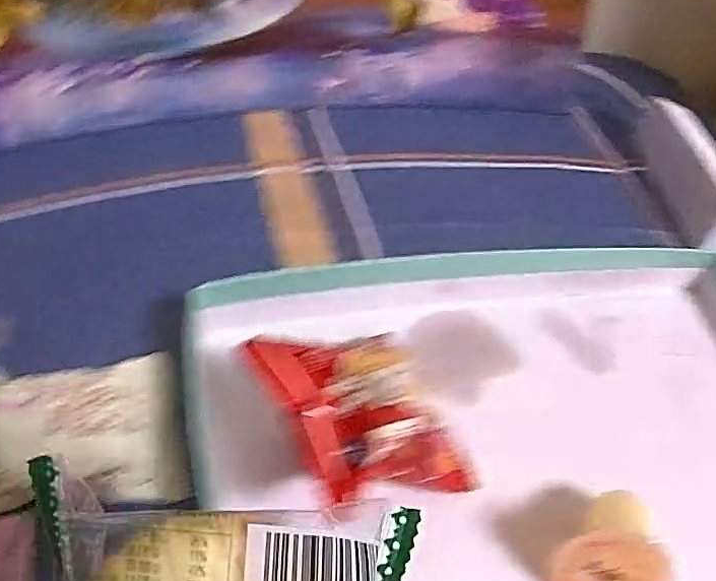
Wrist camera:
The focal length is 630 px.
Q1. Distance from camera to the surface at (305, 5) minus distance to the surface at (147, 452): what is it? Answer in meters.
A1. 0.136

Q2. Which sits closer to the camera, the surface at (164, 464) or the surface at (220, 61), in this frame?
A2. surface at (164, 464)

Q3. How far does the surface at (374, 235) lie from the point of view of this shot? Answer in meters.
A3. 0.328

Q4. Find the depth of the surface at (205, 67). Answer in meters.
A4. 0.367

